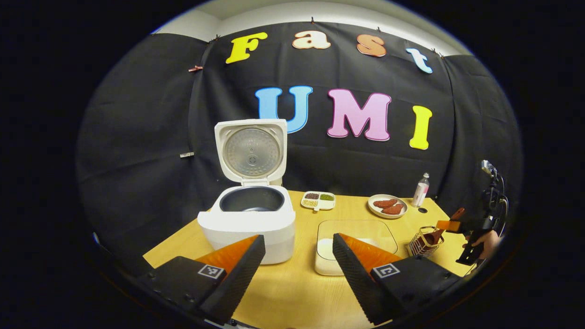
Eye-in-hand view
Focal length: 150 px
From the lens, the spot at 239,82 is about 29.8 inches away.
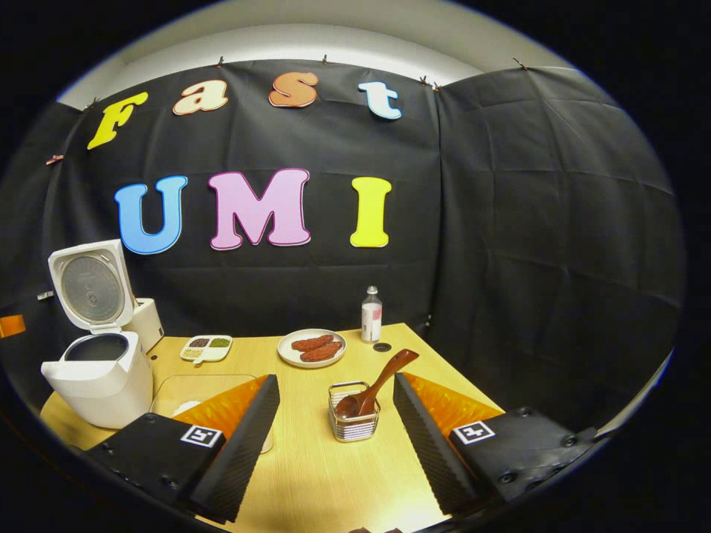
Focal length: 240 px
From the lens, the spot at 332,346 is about 26.0 inches away.
